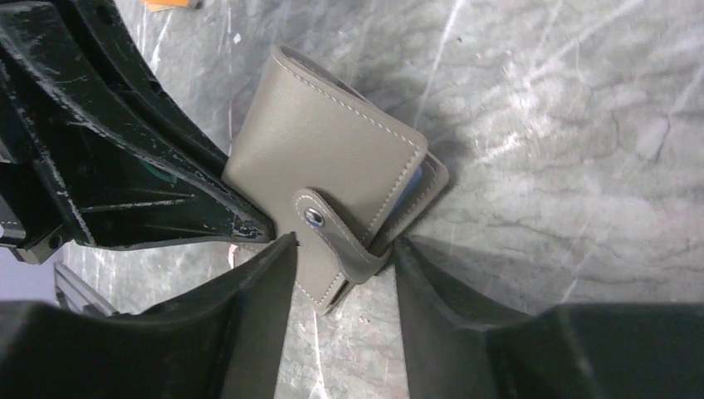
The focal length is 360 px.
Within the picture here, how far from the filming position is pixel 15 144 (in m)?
0.127

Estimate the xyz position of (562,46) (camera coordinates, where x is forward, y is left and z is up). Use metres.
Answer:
(0.110, -0.063, 0.047)

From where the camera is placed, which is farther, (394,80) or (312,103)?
(394,80)

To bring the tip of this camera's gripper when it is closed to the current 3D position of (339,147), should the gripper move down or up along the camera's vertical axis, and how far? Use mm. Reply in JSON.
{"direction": "up", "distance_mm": 37}

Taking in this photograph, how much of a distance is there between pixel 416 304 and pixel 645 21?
9.9cm

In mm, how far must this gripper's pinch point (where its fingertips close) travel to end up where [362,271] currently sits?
14

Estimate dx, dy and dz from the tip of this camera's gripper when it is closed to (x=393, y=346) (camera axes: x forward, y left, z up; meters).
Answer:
(0.012, -0.022, -0.048)

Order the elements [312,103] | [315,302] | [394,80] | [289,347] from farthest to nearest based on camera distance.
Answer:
[289,347] → [315,302] → [394,80] → [312,103]

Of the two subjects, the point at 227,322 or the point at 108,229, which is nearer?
the point at 227,322

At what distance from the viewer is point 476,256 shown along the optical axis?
0.133 metres

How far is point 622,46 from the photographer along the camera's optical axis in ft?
0.332

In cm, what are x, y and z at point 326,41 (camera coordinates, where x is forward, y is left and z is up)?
(17.3, 1.5, 7.5)

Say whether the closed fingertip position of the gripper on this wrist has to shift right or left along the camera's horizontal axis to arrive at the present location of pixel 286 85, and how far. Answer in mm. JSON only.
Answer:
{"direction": "left", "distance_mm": 21}

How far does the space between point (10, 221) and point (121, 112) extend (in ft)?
0.212

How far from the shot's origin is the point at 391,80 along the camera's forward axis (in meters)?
0.151

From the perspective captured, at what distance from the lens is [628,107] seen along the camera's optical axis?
10.1cm

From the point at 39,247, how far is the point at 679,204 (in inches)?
8.94

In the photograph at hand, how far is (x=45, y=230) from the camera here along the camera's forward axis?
0.502 ft

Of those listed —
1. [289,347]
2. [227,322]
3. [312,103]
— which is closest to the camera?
[227,322]

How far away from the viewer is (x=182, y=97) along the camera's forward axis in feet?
0.893

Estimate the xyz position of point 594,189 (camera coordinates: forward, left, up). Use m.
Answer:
(0.108, -0.071, 0.003)

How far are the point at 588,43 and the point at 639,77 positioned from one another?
1.7 centimetres

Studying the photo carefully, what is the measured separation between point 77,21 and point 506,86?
159 millimetres

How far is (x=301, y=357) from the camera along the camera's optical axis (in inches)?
8.03

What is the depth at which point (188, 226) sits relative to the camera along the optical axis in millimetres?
172

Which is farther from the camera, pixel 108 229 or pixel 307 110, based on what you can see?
pixel 108 229

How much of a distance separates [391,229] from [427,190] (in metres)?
0.023
